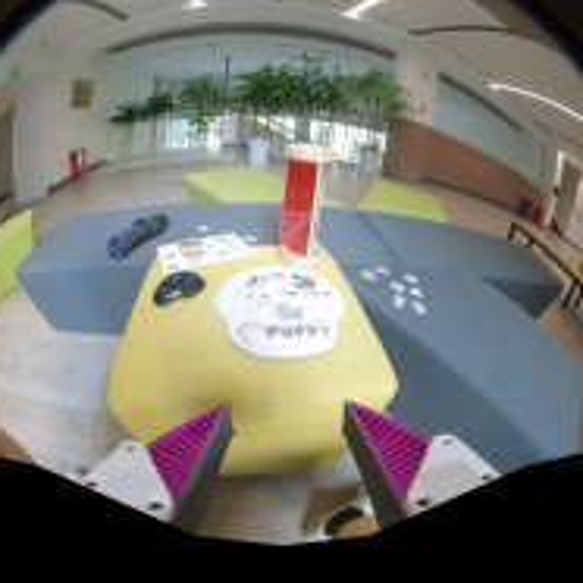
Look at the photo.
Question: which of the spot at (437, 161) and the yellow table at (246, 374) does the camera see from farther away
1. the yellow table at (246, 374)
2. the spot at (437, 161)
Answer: 2

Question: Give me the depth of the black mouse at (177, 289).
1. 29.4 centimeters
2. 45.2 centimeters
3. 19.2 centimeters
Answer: 2

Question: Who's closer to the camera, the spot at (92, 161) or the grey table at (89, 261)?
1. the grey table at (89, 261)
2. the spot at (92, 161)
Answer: 1

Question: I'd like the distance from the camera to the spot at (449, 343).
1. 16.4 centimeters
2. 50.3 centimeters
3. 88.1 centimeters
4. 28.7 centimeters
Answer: 2

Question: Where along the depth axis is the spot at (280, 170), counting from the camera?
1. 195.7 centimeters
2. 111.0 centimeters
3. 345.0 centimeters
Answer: 3

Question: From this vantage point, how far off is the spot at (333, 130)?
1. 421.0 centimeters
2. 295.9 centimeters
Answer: 1

